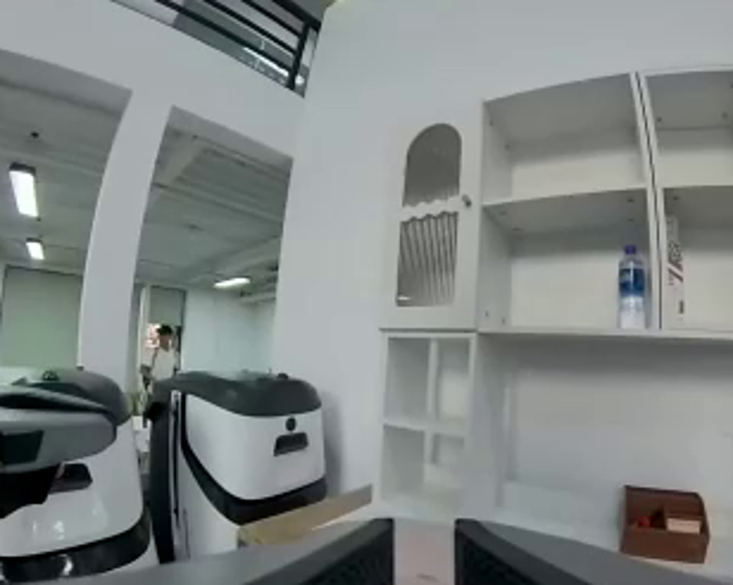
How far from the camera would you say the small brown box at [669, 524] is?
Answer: 0.50 meters from the camera.
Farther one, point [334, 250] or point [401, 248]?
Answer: Point [334, 250] is further.
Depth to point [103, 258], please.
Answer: Roughly 1.50 meters from the viewpoint.
